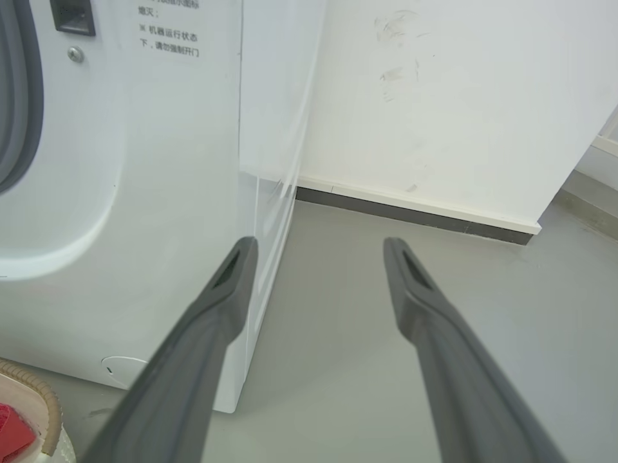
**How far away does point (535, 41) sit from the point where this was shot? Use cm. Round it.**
Approximately 63 cm.

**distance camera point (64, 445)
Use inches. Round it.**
Approximately 13 in.

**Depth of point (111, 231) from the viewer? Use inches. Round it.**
Approximately 10 in.

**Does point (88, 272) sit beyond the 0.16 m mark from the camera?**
Yes.

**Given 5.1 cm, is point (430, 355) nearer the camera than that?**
No.

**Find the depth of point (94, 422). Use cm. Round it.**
Approximately 42 cm.

